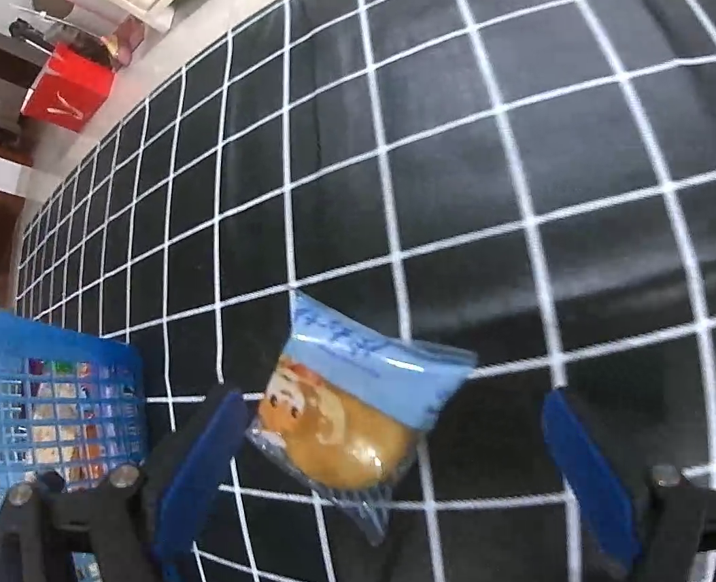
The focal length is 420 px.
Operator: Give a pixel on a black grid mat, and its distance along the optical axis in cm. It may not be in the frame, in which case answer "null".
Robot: x=527, y=119, 13.4 cm
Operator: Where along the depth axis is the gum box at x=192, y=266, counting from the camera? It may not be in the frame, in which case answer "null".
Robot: null
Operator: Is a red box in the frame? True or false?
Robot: True
